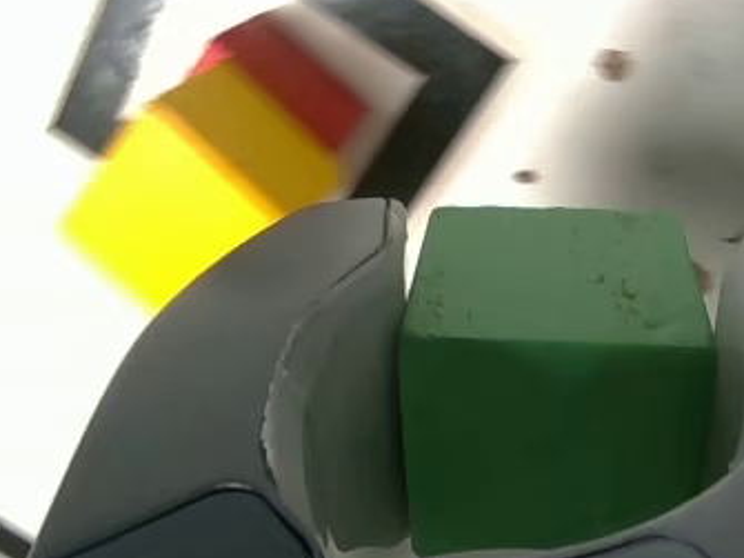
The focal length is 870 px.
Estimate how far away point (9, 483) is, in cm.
34.1
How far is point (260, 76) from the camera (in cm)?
20.9
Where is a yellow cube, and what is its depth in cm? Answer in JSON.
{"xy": [214, 165], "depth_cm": 17.3}
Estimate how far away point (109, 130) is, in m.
0.264
